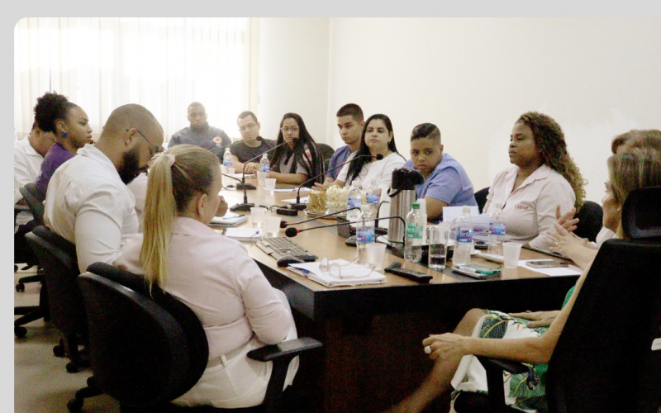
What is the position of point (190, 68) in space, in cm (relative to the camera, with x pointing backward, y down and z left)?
(-680, -157, 159)

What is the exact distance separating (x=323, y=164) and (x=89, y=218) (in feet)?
10.4

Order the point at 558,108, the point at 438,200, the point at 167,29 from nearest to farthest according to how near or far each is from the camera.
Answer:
the point at 438,200 < the point at 558,108 < the point at 167,29

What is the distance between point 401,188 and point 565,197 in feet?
3.12

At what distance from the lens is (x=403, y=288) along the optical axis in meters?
1.80

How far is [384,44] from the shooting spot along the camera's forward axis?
6.02 metres

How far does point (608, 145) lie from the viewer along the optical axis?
346 centimetres

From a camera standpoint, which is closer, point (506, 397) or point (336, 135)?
point (506, 397)

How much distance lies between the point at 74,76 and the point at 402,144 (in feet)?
11.8

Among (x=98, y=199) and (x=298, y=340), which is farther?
(x=98, y=199)

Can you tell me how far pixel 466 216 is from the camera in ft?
7.76

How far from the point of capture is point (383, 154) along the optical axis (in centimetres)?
402

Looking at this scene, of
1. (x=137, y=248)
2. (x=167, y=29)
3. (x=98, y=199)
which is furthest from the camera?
(x=167, y=29)

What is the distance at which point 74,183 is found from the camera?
2037 mm

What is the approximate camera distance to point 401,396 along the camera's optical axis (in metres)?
2.17

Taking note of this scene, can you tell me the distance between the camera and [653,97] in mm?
3156

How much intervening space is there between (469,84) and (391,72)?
4.47ft

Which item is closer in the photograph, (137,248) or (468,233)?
(137,248)

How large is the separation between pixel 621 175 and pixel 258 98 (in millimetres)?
6044

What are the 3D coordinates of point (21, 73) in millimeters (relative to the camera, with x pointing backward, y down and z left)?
(-6250, -1386, 3225)

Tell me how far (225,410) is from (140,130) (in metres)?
1.18

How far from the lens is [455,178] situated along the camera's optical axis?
126 inches

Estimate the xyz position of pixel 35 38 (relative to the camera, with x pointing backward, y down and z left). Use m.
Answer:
(-6.26, -1.76, 3.09)
